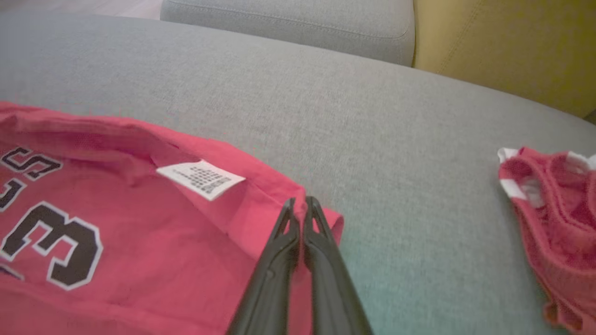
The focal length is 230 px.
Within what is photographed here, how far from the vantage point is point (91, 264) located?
0.14 metres

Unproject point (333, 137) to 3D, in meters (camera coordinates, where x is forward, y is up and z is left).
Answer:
(0.206, 0.044, -0.032)

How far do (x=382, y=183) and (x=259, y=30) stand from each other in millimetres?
429

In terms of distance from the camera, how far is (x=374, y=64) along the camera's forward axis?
0.30m

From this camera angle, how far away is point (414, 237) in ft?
0.54

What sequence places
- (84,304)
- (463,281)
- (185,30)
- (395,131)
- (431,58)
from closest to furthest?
(84,304)
(463,281)
(395,131)
(185,30)
(431,58)

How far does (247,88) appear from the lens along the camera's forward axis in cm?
23.6

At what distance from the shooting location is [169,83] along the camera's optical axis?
9.18 inches

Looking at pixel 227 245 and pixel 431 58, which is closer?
pixel 227 245

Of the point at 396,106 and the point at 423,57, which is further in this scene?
the point at 423,57

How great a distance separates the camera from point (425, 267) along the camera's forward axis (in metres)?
0.15

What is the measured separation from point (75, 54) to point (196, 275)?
0.32 m

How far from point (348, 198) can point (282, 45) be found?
24.6cm

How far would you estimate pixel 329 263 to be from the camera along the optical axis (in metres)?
0.07

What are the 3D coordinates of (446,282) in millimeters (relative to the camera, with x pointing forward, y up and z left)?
(151, -64, -99)

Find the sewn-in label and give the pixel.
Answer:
[199,179]

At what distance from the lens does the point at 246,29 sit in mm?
452

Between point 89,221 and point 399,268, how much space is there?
213 mm
